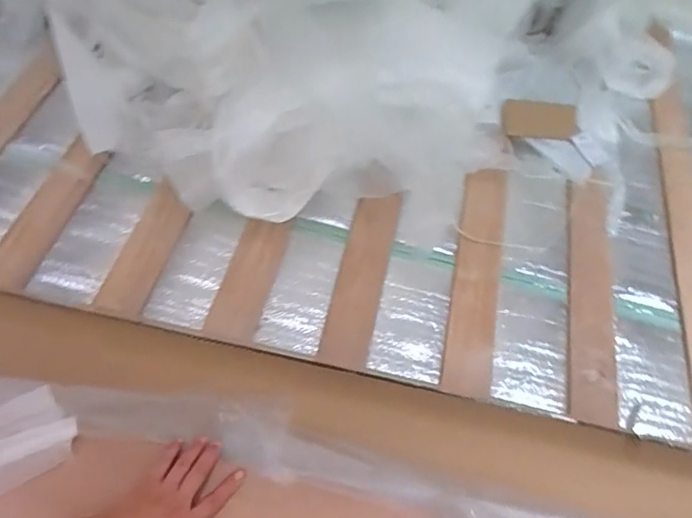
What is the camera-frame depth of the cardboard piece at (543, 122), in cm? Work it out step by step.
Opposite edges: (501, 117), (575, 121)
True size parallel to the image plane ≈ 15.8 cm
Size in the image = √((575 − 501)² + (121 − 117)²) = 74 px
Focal length ≈ 510 px
Distance = focal length × true size / size in the image = 510 × 15.8 / 74 = 108.9 cm
